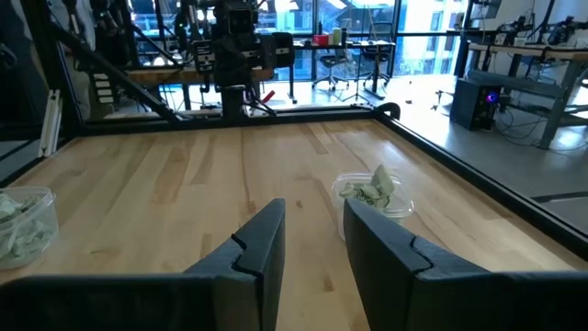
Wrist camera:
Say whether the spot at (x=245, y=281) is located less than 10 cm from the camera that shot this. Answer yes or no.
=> Yes.
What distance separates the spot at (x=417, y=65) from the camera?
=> 452 cm.
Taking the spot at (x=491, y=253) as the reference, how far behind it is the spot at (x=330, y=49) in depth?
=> 393 cm.
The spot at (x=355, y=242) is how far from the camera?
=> 9 cm.
